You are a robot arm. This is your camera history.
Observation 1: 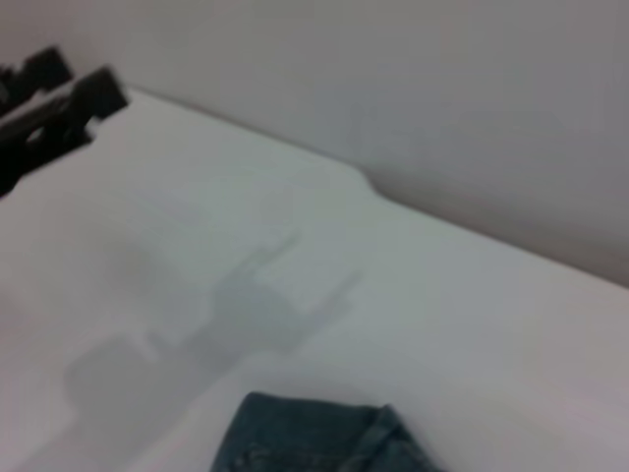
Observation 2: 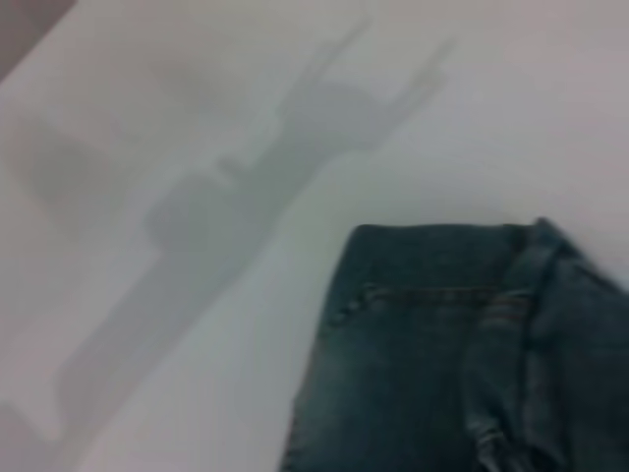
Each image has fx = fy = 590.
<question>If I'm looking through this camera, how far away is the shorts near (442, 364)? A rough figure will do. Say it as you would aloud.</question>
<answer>twenty-four centimetres</answer>
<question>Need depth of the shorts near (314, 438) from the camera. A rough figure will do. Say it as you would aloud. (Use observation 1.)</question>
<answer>thirty-four centimetres</answer>
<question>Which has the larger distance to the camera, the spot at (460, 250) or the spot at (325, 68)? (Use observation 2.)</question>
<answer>the spot at (325, 68)</answer>
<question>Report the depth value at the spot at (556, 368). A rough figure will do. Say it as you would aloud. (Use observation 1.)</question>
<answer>thirty-six centimetres</answer>
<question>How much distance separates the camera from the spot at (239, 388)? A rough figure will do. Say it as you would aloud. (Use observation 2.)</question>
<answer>thirty centimetres</answer>
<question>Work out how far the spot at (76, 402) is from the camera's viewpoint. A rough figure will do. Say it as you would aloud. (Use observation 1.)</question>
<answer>forty-one centimetres</answer>
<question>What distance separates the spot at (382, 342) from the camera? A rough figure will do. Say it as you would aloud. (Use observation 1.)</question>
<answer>forty centimetres</answer>
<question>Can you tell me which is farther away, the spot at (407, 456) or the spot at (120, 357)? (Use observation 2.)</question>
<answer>the spot at (120, 357)</answer>
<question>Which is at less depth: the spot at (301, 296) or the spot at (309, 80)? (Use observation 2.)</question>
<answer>the spot at (301, 296)</answer>
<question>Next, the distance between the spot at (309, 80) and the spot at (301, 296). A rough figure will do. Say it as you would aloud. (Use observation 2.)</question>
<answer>sixteen centimetres</answer>
